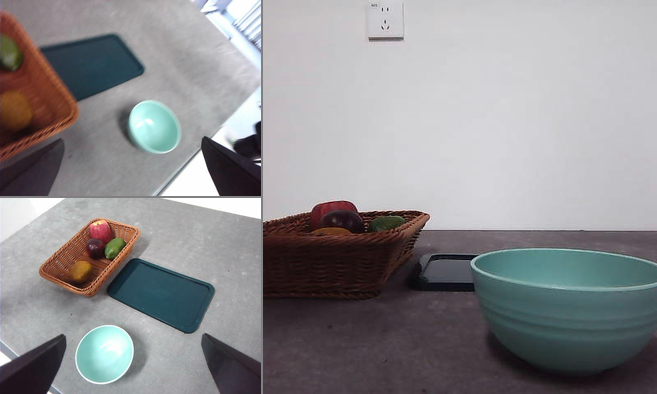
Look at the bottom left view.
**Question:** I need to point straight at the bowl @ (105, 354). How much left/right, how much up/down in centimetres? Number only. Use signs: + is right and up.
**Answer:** [-6.7, -21.1]

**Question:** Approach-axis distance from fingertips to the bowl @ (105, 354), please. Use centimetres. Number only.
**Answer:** 24.7

